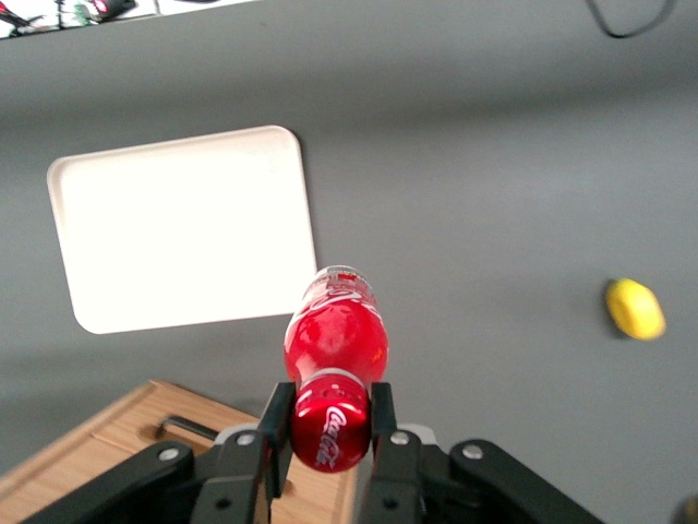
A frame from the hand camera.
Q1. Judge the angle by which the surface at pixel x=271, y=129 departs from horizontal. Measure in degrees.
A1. 0

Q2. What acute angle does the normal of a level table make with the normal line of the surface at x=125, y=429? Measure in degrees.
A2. 89

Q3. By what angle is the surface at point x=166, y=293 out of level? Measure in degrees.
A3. 0

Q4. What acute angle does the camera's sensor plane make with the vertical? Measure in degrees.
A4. 83

